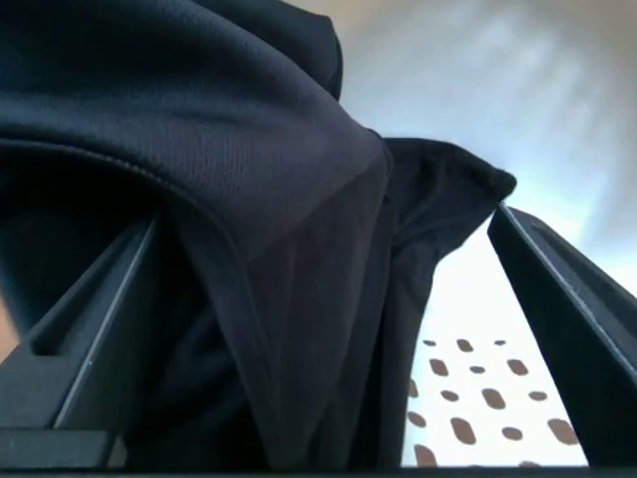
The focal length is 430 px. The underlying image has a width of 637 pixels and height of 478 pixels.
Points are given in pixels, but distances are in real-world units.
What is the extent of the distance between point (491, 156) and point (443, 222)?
8.0cm

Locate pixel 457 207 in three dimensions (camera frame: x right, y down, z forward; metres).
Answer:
(0.132, -0.030, 0.417)

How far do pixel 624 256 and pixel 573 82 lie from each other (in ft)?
0.530

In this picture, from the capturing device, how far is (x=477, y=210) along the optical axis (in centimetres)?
41.8

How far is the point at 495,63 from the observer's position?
402 mm

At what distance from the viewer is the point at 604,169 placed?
0.399 m

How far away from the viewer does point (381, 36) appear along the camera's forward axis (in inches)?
15.72

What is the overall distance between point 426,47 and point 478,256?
20.5 cm

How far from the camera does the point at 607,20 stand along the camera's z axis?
0.363m

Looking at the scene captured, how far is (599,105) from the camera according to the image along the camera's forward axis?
391 mm

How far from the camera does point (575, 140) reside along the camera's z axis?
0.405 m

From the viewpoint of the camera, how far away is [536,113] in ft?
1.342

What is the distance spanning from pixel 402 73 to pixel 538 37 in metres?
0.121

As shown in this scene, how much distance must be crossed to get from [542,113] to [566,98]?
2.2 centimetres

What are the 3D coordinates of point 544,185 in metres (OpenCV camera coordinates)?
(0.218, -0.052, 0.420)

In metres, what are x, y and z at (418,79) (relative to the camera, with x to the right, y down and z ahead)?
(0.094, -0.152, 0.410)

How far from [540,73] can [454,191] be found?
13.1 centimetres

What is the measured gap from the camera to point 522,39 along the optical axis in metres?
0.392
